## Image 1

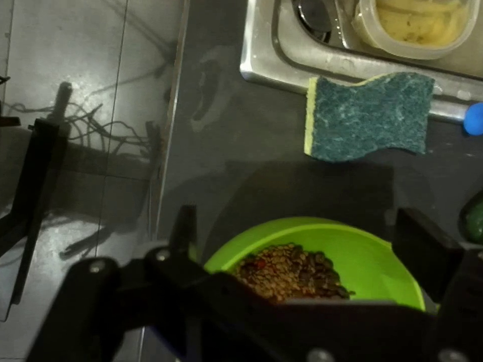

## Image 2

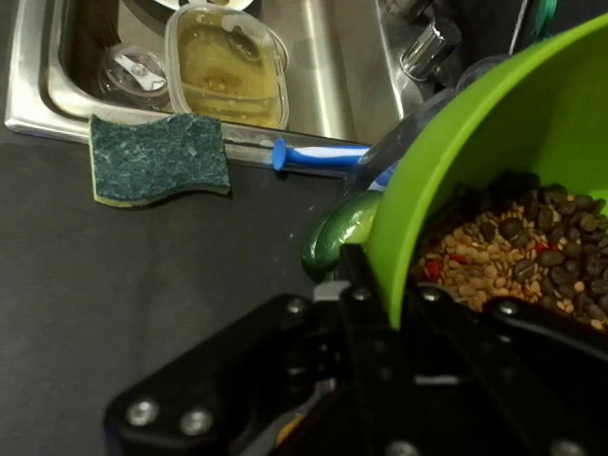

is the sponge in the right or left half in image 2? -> Left
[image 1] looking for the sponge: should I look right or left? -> Right
